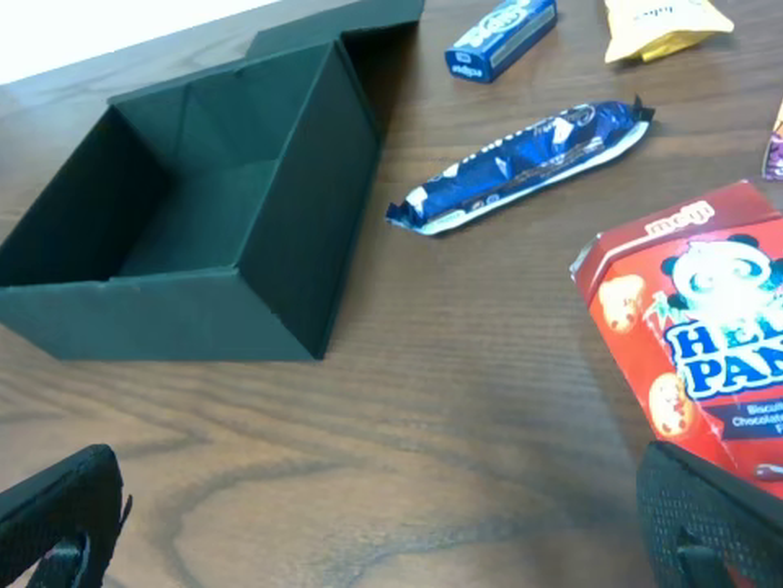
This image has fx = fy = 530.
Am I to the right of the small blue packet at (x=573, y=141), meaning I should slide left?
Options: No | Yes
No
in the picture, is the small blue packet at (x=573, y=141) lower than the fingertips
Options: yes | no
no
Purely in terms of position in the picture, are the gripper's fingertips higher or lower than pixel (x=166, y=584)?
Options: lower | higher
higher
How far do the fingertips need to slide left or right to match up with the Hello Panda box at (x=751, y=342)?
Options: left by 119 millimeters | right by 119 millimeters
right by 119 millimeters
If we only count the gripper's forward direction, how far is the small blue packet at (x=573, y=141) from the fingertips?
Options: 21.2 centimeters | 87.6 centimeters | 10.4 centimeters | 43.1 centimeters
21.2 centimeters
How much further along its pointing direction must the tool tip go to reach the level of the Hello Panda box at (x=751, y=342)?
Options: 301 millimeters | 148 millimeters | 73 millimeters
73 millimeters
